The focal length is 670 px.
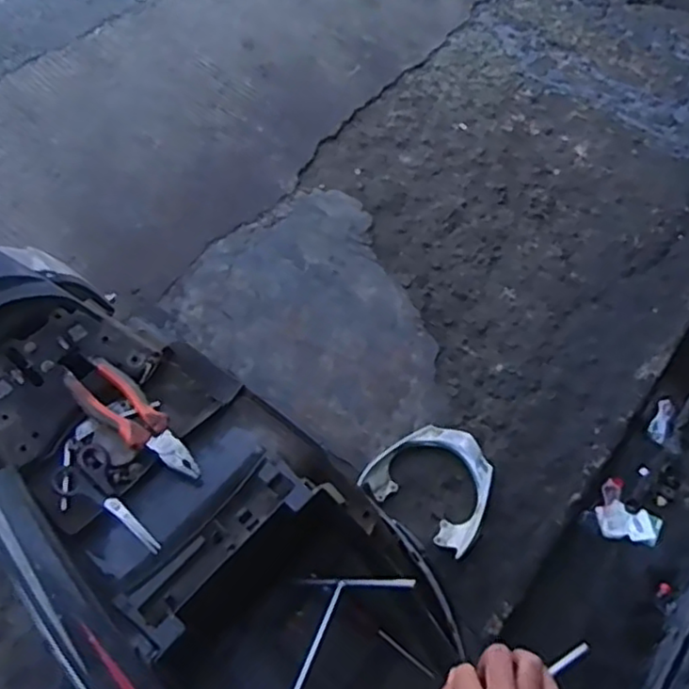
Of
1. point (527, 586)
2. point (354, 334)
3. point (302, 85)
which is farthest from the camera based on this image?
point (302, 85)

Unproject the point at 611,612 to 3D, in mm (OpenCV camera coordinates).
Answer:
(538, 540, 1346)

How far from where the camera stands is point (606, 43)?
2.183m

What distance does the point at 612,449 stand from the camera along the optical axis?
148.6cm

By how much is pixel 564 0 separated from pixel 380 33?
66.8cm

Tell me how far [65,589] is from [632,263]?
1.562 metres

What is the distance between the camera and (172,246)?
1.721m

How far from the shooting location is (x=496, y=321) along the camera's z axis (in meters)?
1.671

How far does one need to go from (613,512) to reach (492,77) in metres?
1.367

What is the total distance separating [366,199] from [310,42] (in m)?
0.686

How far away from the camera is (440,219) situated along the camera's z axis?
5.977 feet

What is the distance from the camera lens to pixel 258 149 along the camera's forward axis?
189.4 cm

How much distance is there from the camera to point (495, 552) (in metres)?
1.353

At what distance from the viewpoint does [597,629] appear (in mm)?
1326

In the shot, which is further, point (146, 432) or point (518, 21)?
point (518, 21)

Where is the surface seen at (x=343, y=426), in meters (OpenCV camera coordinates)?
(-0.003, 0.186, 1.506)

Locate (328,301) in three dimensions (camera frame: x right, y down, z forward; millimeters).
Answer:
(-41, -106, 1653)

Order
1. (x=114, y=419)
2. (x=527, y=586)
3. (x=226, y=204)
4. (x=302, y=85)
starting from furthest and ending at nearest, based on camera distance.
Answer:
1. (x=302, y=85)
2. (x=226, y=204)
3. (x=527, y=586)
4. (x=114, y=419)

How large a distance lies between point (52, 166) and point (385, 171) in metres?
0.925

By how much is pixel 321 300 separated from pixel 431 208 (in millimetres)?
441

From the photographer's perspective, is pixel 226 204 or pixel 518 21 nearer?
pixel 226 204

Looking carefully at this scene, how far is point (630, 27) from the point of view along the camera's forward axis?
224.2 cm
